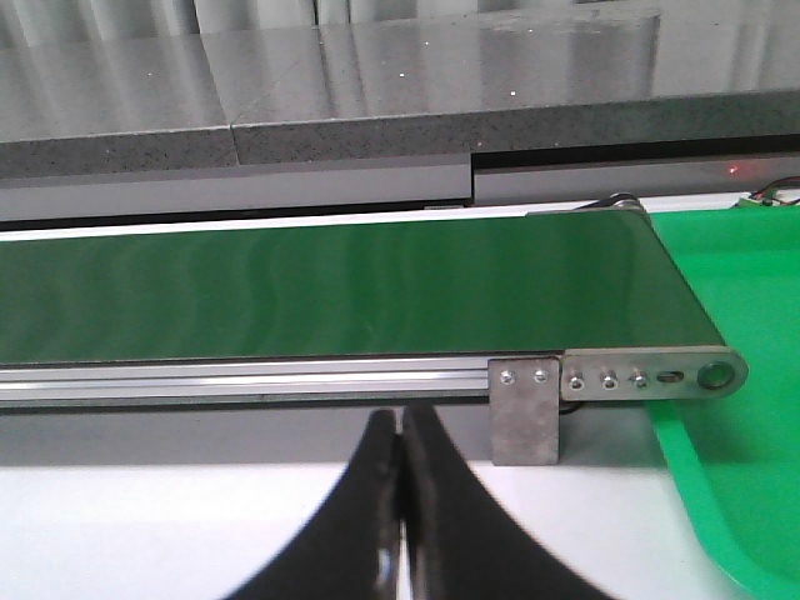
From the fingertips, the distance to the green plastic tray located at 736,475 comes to 24 cm.
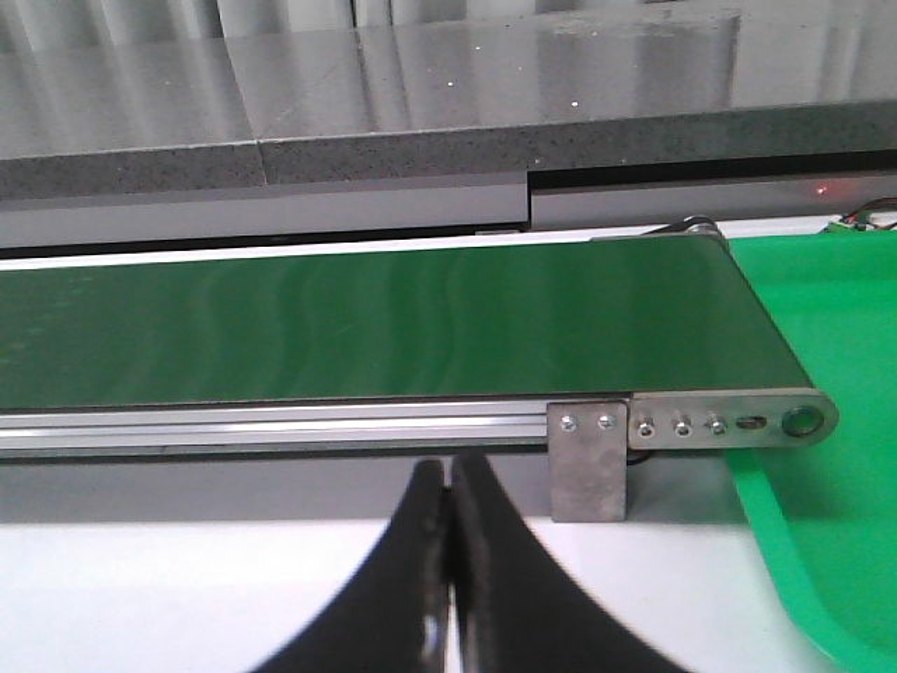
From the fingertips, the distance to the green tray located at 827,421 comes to 21 cm.
